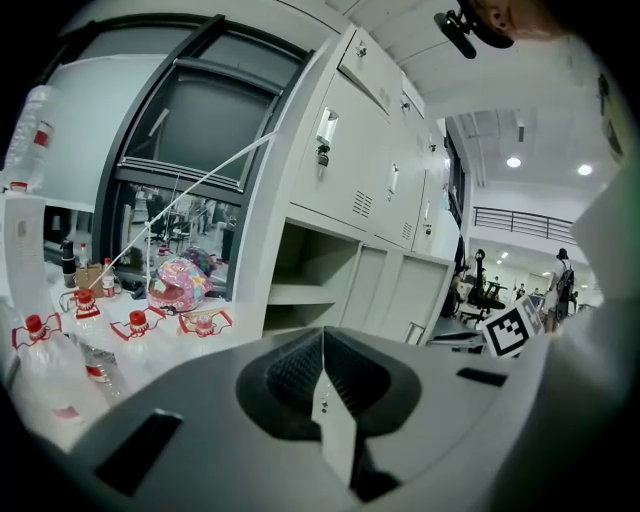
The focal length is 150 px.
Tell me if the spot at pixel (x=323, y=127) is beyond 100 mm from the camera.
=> Yes
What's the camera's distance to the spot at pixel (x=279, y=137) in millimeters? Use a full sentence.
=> Along the camera's viewing axis, the spot at pixel (x=279, y=137) is 481 mm out.
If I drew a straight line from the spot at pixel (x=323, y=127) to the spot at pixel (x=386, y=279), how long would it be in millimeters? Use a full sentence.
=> In the real scene, the spot at pixel (x=323, y=127) and the spot at pixel (x=386, y=279) are separated by 414 mm, point to point.
